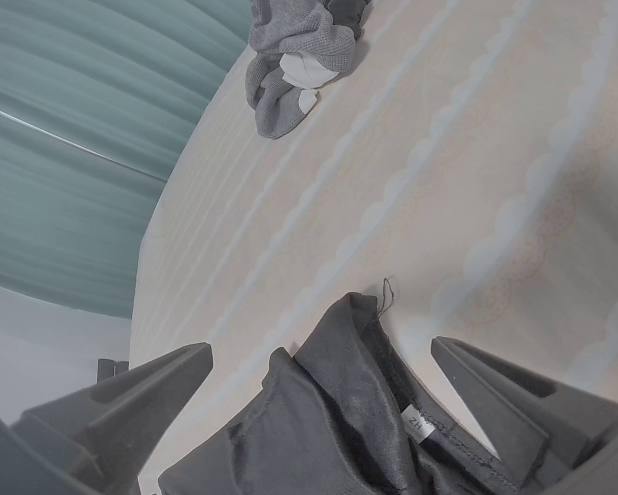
Along the viewing direction, how far away is the surface at x=154, y=214?
A: 29.0 inches
B: 46.0 inches
C: 73.1 inches
D: 116.1 inches

B

Say the depth of the surface at x=309, y=97.
A: 10.1 inches
B: 28.0 inches
C: 16.8 inches
D: 46.7 inches

A

Is the surface at x=470, y=71 in front of the surface at x=347, y=20, as seen from the camera?
A: No
B: Yes

B

Which one's nearer, the surface at x=507, y=139 or the surface at x=321, y=440?
A: the surface at x=321, y=440
B: the surface at x=507, y=139

B

i need the depth for the surface at x=116, y=233
A: 27.8 inches
B: 59.1 inches

B

How far does the surface at x=116, y=233 sit from the surface at x=154, y=214?
A: 43.2 inches
B: 26.9 inches

B

Estimate how far the surface at x=507, y=139 lies from the surface at x=470, y=71 in the physical scene.
A: 0.6 inches
B: 2.7 inches
C: 1.3 inches

B

What's the spatial distance between the surface at x=347, y=20 and the surface at x=321, y=440?
A: 16.5 inches
B: 6.8 inches
C: 10.6 inches

A

